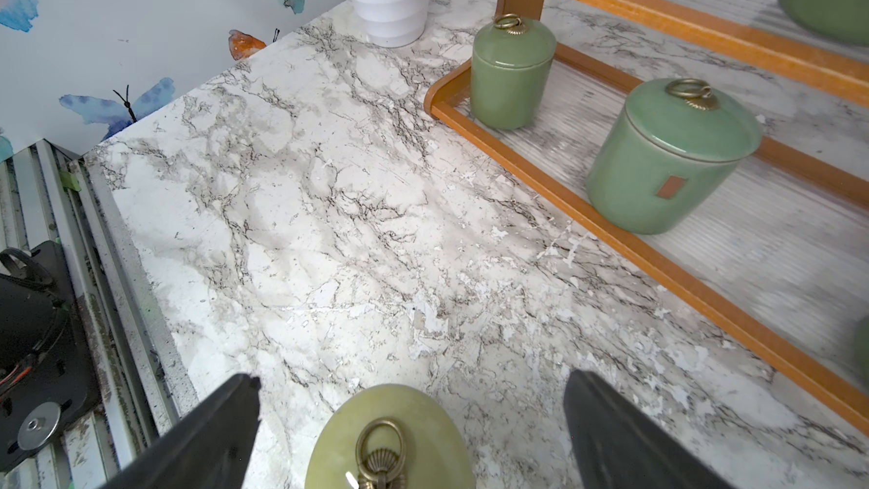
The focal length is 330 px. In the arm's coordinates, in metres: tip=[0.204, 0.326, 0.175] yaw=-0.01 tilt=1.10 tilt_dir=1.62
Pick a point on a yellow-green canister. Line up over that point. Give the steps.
Yellow-green canister: pixel (389, 448)
Going straight down, the gripper lands at: (423, 422)
Error right in the picture ≈ -0.015 m
Error up in the picture ≈ -0.010 m
Picture right, in the arm's axes = (cos(yaw), sin(yaw)) = (cos(-0.01), sin(-0.01)) = (1.000, -0.010)
Picture up, in the arm's axes = (-sin(yaw), cos(yaw)) = (0.010, 1.000)
Move = error right × picture right + error up × picture up = -0.015 × (1.000, -0.010) + (-0.010) × (0.010, 1.000) = (-0.015, -0.010) m
Goal = tip + move = (0.204, 0.326) + (-0.015, -0.010) = (0.189, 0.316) m
Distance to move = √((-0.015)² + (-0.010)²) = 0.018 m
Lined up before moving (within 0.02 m)? 0.018 < 0.02, so yes
